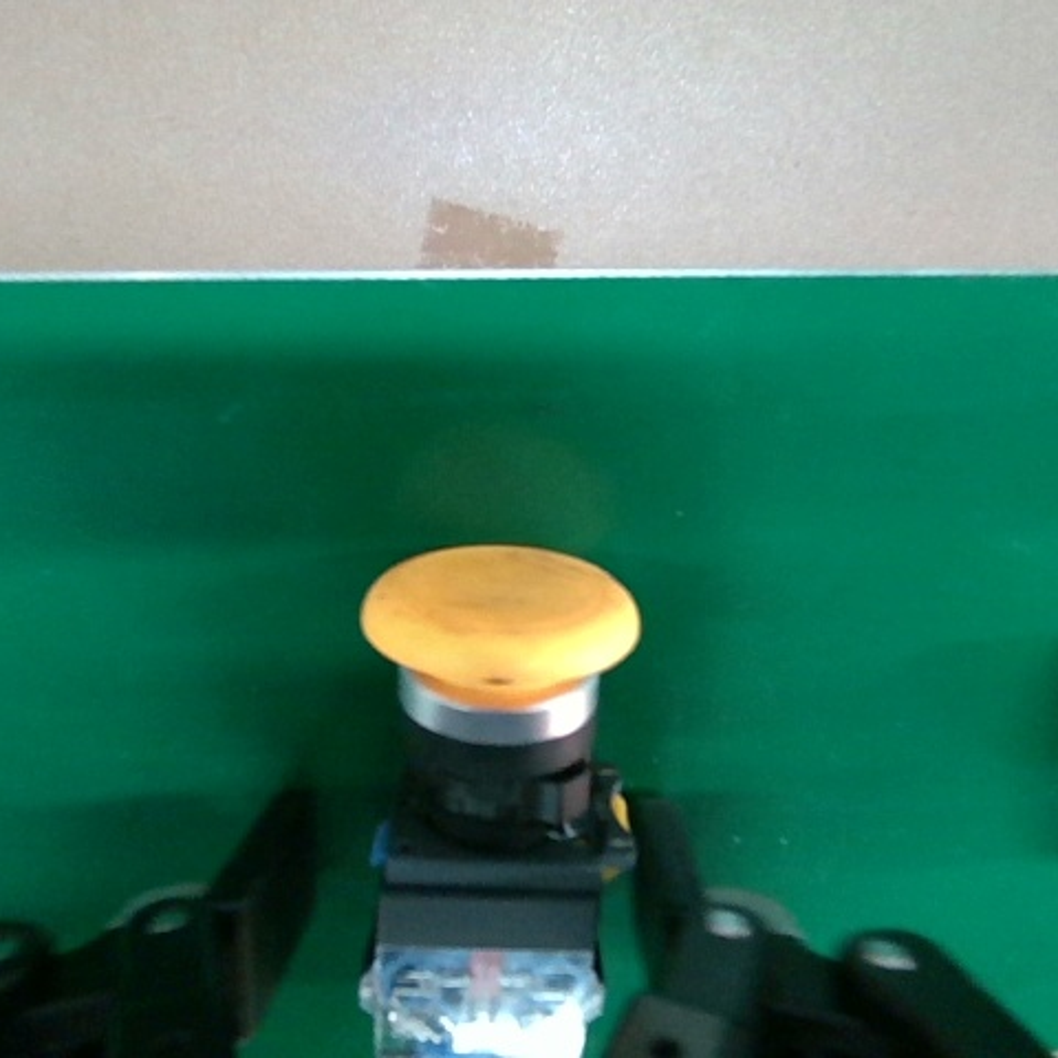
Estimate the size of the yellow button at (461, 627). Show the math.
Real size: about 3.8 cm
Endpoints: (362, 627), (638, 627)
Size in pixels = 638 - 362 = 276 px
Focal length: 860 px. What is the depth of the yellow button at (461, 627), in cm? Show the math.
Depth = focal length * real size / size in pixels = 860 * 3.8 / 276 = 11.8 cm
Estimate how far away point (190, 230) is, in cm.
18.3
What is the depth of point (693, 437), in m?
0.13
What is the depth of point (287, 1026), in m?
0.15
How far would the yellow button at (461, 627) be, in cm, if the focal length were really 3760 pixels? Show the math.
Depth = focal length * real size / size in pixels = 3760 * 3.8 / 276 = 51.8 cm
